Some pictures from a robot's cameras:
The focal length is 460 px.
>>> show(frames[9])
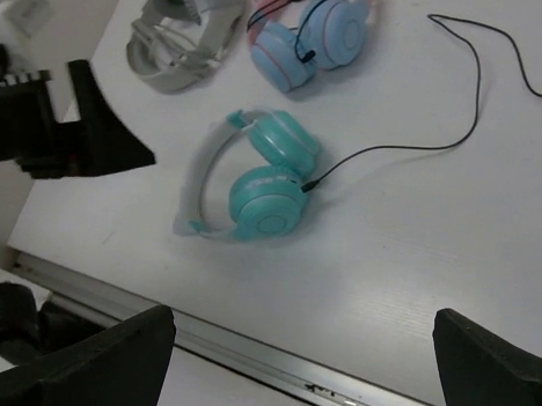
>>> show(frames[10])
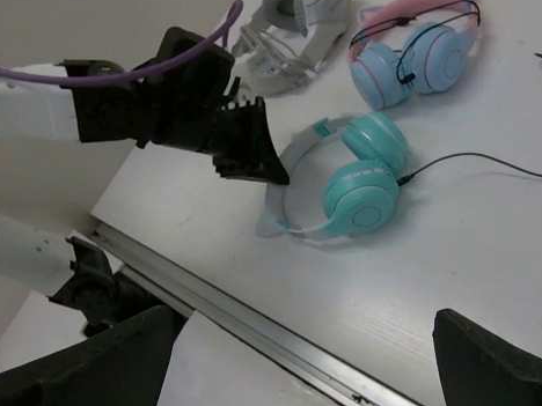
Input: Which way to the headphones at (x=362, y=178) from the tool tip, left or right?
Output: I'm going with right.
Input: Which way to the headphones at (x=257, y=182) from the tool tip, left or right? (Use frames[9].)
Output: Going by the photo, left.
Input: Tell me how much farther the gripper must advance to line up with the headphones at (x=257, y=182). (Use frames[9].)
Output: Estimated 28.9 centimetres.
